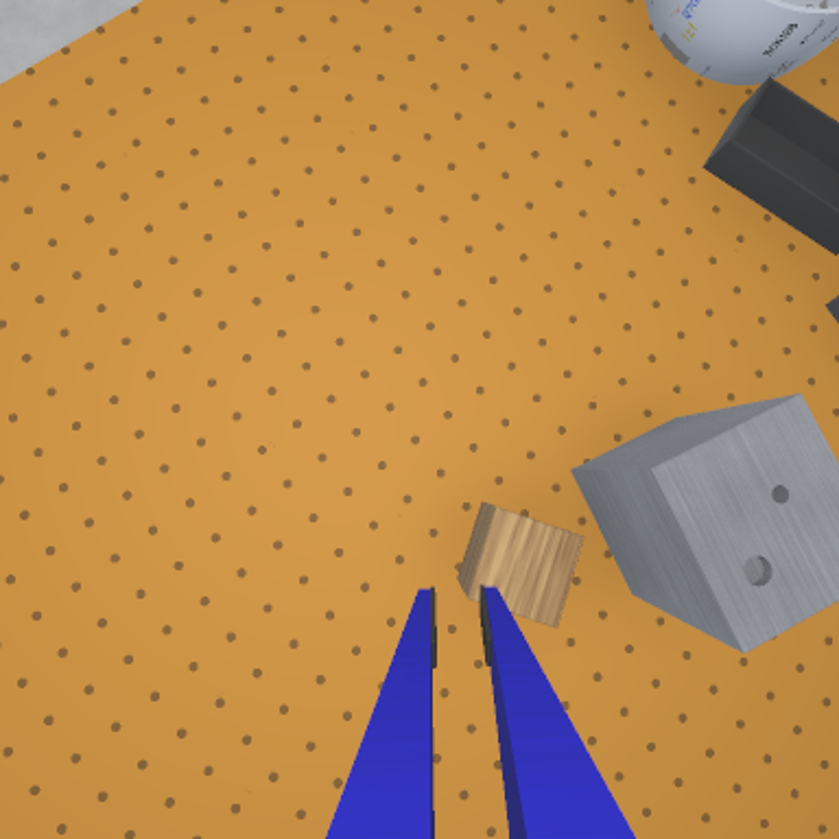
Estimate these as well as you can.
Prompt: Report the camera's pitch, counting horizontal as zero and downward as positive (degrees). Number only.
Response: 84

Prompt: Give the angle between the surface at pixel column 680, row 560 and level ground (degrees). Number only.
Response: 90

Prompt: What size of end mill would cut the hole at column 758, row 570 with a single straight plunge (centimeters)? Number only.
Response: 0.9

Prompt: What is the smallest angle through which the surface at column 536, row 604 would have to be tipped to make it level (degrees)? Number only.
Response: 0

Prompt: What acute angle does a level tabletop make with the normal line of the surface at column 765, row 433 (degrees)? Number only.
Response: 90

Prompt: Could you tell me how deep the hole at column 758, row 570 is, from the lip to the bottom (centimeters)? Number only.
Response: 0.4

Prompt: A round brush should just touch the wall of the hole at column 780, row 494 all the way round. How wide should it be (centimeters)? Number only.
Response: 0.6

